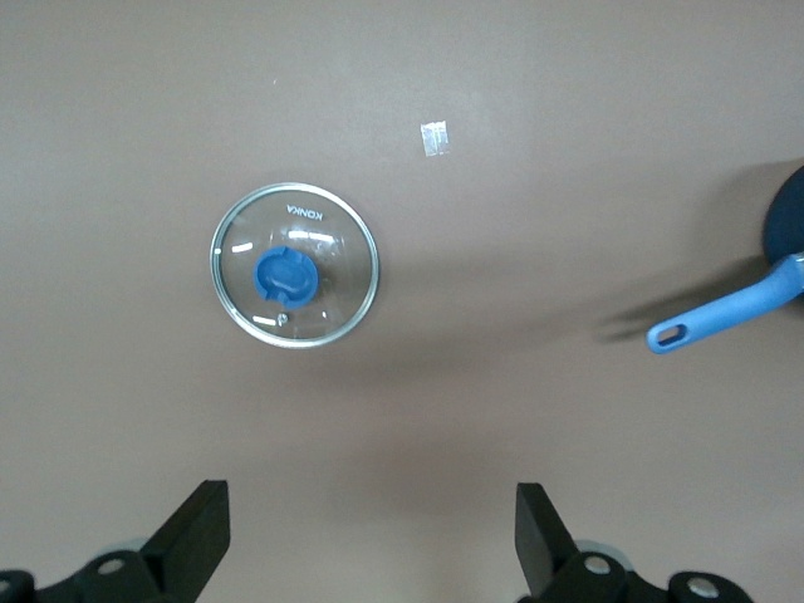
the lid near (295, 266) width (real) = 171 millimetres
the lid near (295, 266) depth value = 452 millimetres
